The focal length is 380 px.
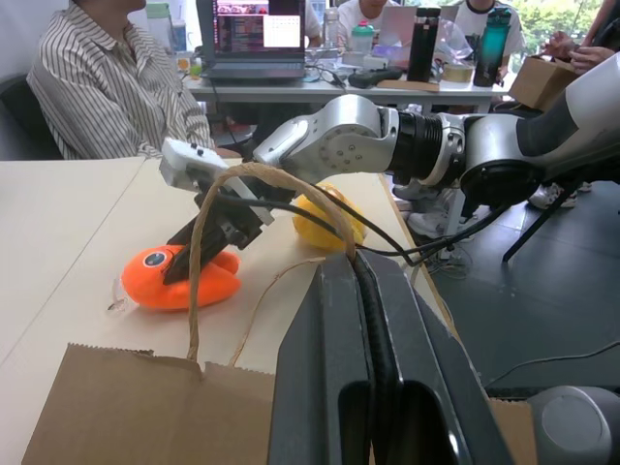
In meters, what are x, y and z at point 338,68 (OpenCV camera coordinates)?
(0.091, -0.520, 1.189)

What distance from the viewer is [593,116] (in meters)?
0.285

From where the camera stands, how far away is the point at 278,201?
1.189 ft

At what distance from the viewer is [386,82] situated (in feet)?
3.487

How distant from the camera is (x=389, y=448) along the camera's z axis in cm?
6.3

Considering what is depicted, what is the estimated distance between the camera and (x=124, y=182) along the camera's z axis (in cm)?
70.6

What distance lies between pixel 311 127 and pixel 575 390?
361 mm

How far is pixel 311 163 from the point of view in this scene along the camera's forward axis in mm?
367

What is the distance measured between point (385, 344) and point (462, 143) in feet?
1.091

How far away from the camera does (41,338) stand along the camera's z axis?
0.370m

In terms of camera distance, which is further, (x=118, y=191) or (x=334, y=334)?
(x=118, y=191)

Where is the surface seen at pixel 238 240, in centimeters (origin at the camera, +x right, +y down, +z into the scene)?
(-6.5, 0.6, 35.5)

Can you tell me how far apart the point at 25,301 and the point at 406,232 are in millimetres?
451

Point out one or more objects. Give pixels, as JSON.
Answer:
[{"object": "cluttered desk", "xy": [319, 83]}]

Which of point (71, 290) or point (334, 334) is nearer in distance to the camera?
point (334, 334)

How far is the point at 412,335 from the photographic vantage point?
6.4 centimetres

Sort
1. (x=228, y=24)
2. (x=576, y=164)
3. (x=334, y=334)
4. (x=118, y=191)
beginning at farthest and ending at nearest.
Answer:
(x=228, y=24), (x=118, y=191), (x=576, y=164), (x=334, y=334)
